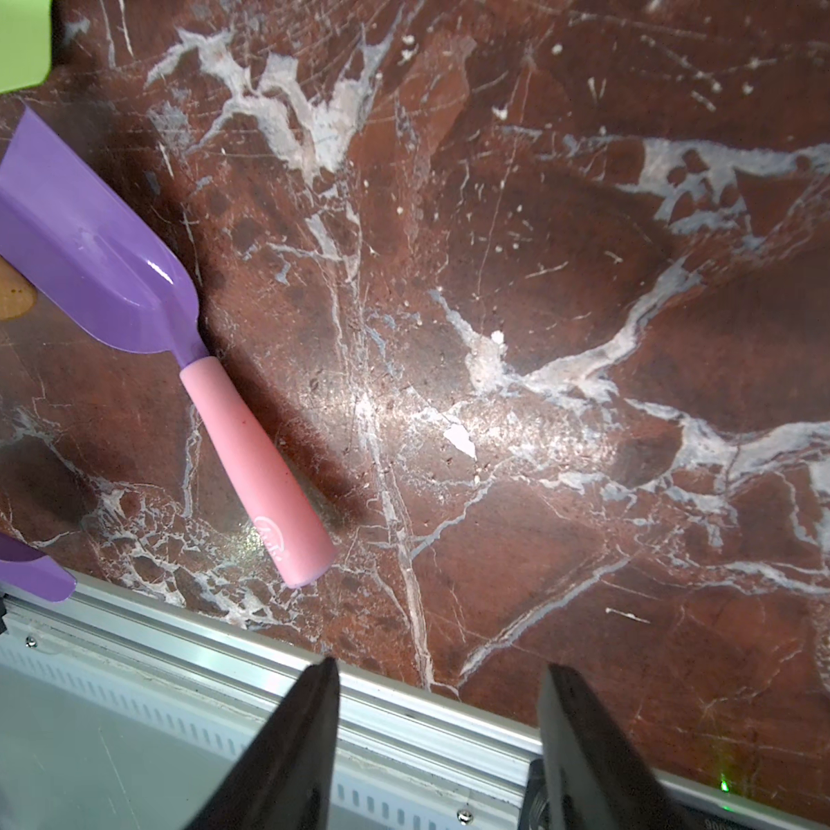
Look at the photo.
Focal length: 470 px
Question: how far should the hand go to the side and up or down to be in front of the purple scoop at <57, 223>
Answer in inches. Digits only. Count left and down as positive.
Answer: +6, -3

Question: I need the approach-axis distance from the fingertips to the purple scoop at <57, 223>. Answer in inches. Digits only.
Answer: 6

